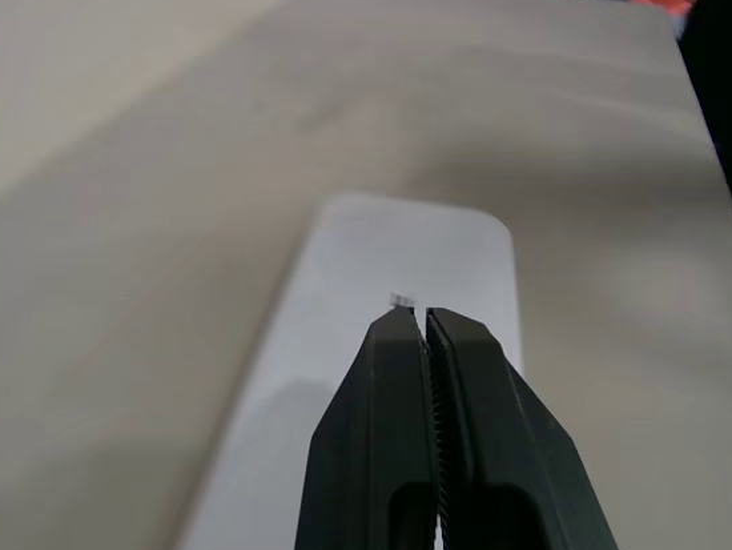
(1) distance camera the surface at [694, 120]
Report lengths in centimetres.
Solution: ~37.2 centimetres
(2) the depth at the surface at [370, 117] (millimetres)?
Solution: ~353 millimetres
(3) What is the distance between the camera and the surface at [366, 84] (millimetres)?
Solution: ~388 millimetres
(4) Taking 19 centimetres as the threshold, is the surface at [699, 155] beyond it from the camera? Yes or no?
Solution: yes
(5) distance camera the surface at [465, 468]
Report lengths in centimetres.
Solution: ~6.1 centimetres
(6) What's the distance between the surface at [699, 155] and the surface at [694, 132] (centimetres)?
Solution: ~3.2 centimetres
